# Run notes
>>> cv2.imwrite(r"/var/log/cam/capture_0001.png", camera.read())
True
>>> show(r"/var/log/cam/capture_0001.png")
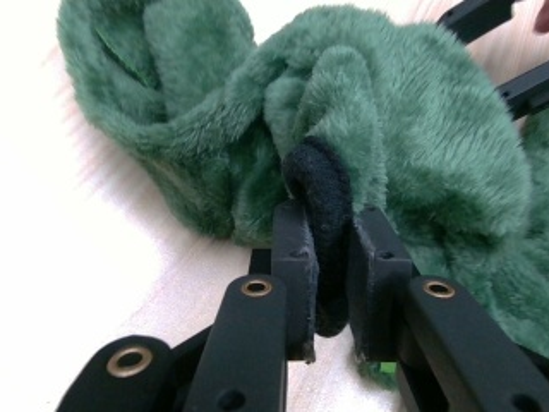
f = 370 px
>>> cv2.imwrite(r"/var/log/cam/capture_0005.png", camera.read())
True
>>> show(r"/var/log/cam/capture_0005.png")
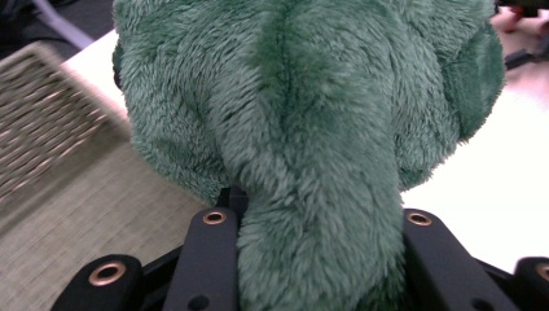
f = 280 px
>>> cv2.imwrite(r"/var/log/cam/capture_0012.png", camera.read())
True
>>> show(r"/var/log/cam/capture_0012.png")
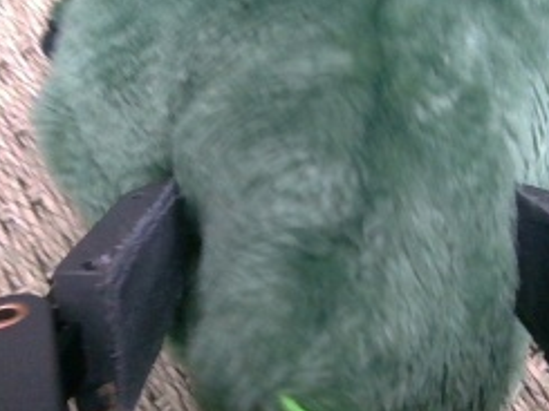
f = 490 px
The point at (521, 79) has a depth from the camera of 91 mm.
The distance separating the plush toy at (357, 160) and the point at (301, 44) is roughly 26 mm.
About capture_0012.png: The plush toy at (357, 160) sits 102 mm from the camera.
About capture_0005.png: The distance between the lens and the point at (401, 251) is 68 mm.
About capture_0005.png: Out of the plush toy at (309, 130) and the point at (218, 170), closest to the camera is the plush toy at (309, 130).
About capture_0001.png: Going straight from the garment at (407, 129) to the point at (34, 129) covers 156 mm.
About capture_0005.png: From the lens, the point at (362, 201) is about 67 mm away.
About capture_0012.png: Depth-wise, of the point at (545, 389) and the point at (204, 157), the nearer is the point at (204, 157).
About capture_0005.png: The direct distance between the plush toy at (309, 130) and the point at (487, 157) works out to 334 mm.
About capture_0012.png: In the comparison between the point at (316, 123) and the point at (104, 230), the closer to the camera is the point at (104, 230).
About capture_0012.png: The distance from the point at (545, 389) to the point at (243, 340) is 111 mm.
